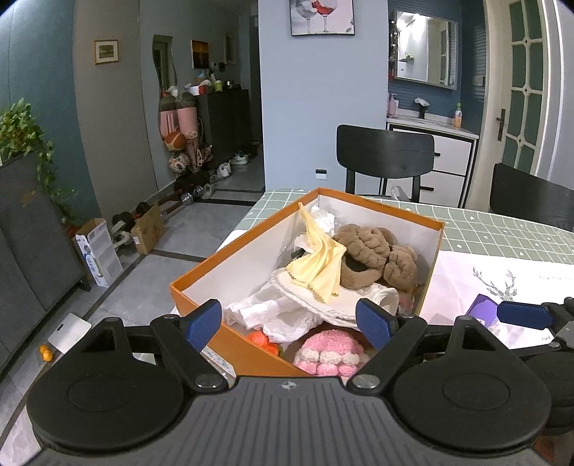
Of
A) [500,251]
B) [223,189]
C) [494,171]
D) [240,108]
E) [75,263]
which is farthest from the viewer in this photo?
[240,108]

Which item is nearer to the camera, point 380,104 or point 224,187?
point 380,104

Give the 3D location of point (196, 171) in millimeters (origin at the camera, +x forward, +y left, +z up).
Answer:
(2586, 955, 705)

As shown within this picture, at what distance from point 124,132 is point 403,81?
94.11 inches

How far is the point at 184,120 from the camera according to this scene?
7.822ft

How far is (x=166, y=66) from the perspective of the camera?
2081 millimetres

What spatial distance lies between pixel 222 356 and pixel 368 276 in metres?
0.207

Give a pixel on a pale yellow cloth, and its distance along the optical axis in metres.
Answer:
[319,265], 0.338 metres

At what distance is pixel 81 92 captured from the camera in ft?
4.121

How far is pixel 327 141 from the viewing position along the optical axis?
184.6 cm

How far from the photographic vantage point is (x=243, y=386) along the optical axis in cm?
5.9

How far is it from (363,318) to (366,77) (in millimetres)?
1852

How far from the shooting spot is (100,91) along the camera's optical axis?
1434 mm

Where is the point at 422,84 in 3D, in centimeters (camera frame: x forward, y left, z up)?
(183.3, -113.1, 133.4)

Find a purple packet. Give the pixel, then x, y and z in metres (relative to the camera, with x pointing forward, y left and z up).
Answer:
(484, 312), at (0.238, -0.219, -0.081)

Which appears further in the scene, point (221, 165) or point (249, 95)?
point (249, 95)

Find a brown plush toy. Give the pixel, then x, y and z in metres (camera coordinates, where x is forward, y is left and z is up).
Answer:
(373,258), at (0.349, -0.111, -0.024)

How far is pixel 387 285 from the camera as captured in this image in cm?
35.0

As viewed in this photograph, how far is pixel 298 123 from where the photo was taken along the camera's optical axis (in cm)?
181.8

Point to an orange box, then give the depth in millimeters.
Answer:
(248, 355), 210 millimeters

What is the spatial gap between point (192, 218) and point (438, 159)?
2.002 m
